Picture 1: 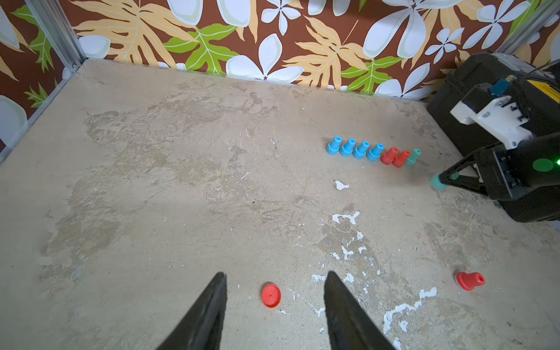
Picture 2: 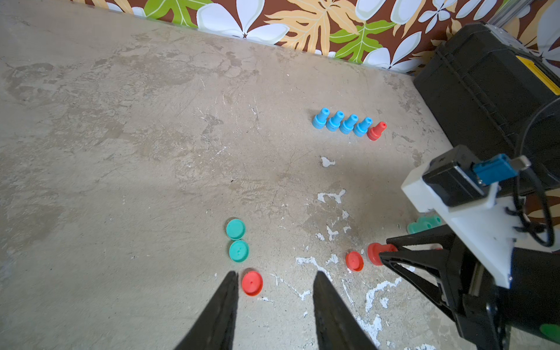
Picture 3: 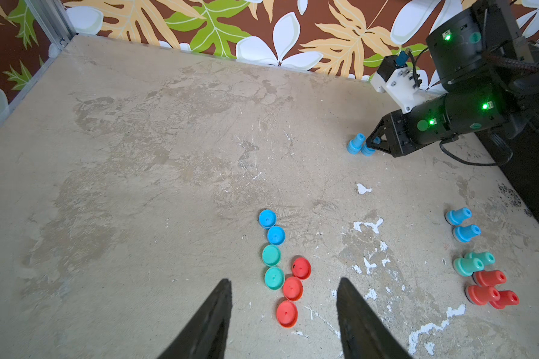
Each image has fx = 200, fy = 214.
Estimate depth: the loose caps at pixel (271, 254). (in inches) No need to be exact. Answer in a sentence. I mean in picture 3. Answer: From the lens, the loose caps at pixel (271, 254) are about 11 in away.
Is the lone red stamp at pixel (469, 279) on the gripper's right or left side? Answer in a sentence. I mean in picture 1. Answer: Relative to my fingers, the lone red stamp at pixel (469, 279) is on my right.
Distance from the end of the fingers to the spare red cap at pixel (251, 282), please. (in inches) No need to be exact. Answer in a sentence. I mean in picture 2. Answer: The gap between the jaw tips and the spare red cap at pixel (251, 282) is about 7 in.
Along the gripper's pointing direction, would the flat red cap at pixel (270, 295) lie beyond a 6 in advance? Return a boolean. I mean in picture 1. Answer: false
